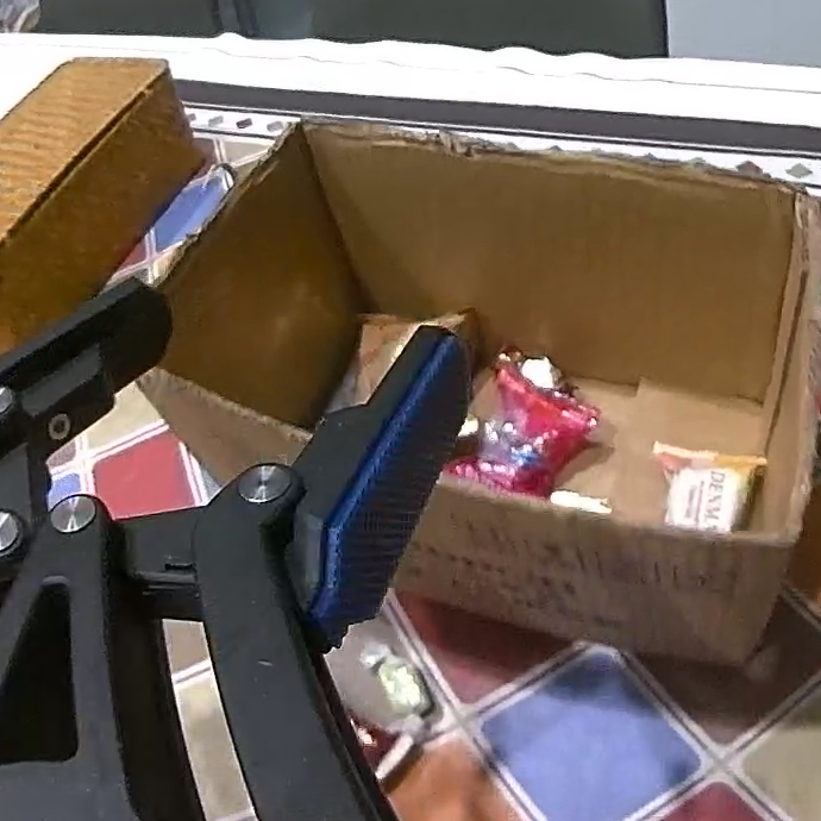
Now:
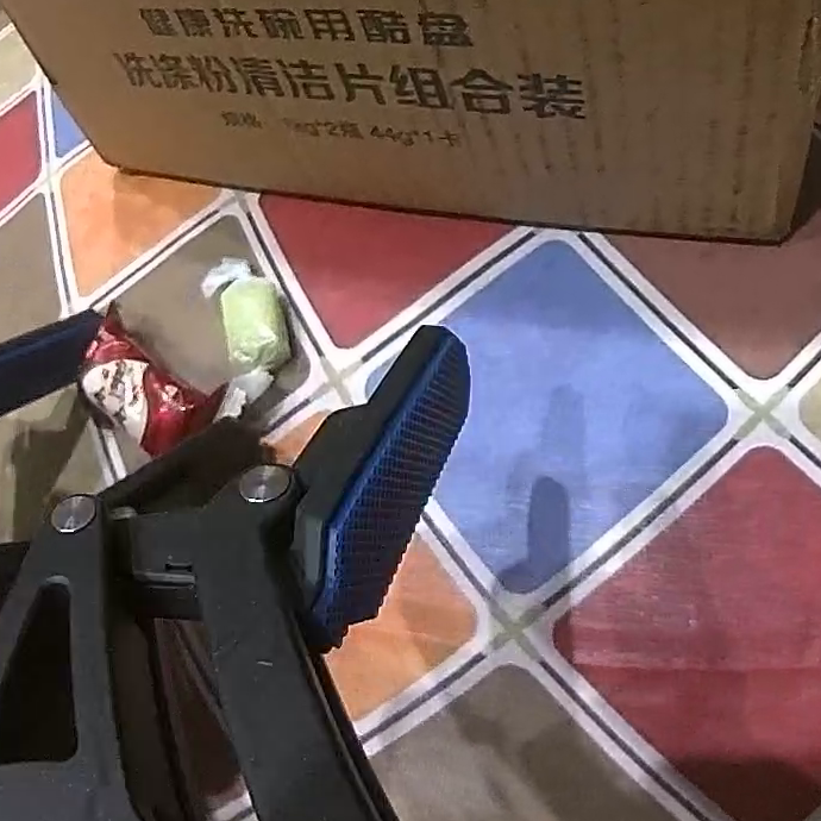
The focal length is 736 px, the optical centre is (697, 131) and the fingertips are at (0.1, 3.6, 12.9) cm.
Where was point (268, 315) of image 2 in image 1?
[414, 683]
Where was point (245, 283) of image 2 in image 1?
[393, 661]
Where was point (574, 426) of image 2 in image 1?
[607, 764]
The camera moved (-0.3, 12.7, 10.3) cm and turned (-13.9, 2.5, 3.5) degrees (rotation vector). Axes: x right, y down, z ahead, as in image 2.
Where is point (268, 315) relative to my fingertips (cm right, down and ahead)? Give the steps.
Match in image 1: (414, 683)
Lens distortion: too large to triangulate
Estimated depth ≈ 16.3 cm
Right of the camera ≈ -11.1 cm
Down from the camera ≈ 4.8 cm
Offset = (right, down, depth) - fingertips = (-11.1, 4.8, 16.3) - (0.1, 3.6, 12.9) = (-11.2, 1.2, 3.4) cm
Would the fingertips close on that exact spot? no
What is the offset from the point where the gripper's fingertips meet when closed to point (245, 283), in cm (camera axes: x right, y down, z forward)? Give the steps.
Match in image 1: (393, 661)
Lens distortion: too large to triangulate
Estimated depth ≈ 17.0 cm
Right of the camera ≈ -12.3 cm
Down from the camera ≈ 4.1 cm
Offset = (right, down, depth) - fingertips = (-12.3, 4.1, 17.0) - (0.1, 3.6, 12.9) = (-12.4, 0.5, 4.1) cm
Would the fingertips close on that exact spot? no
